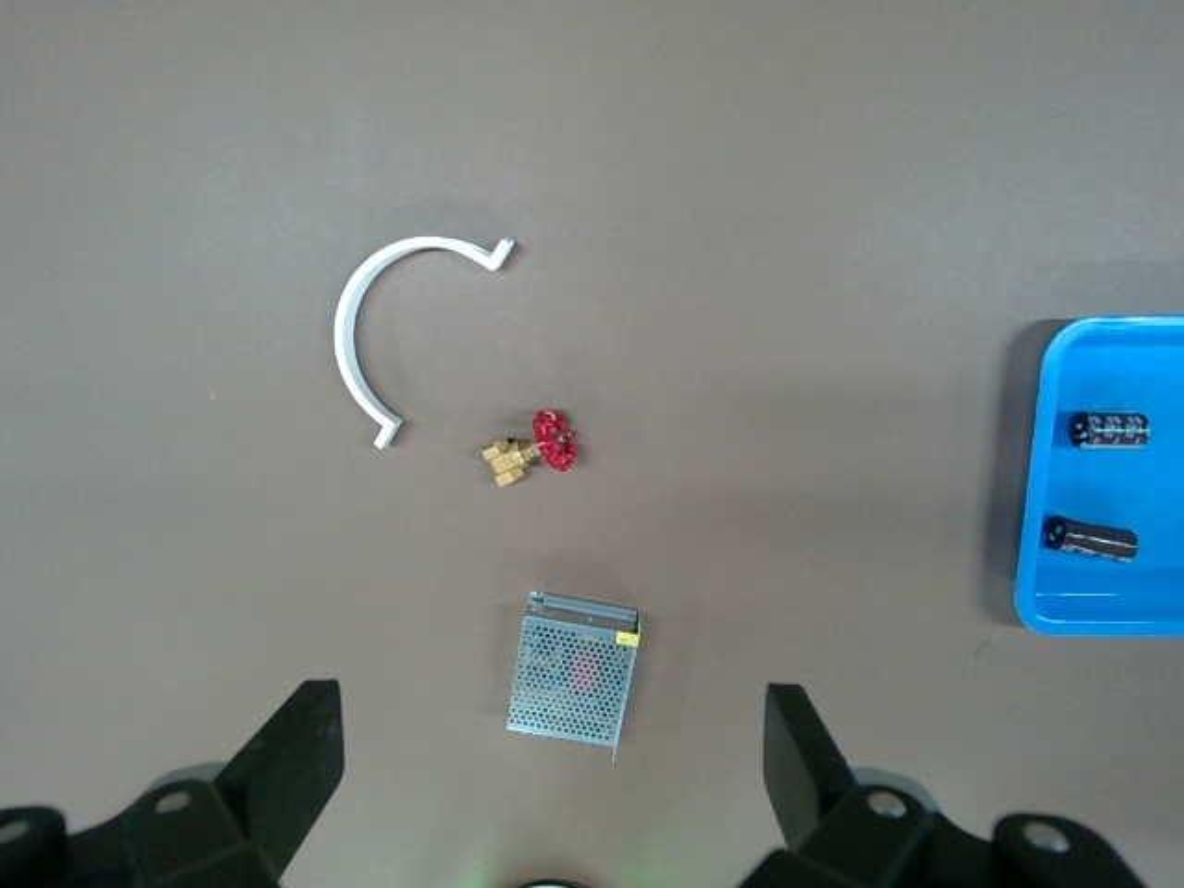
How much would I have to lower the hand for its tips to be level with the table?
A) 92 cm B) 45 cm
B)
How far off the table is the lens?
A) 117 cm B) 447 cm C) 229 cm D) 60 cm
D)
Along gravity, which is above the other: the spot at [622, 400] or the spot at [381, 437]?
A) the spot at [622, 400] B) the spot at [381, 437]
B)
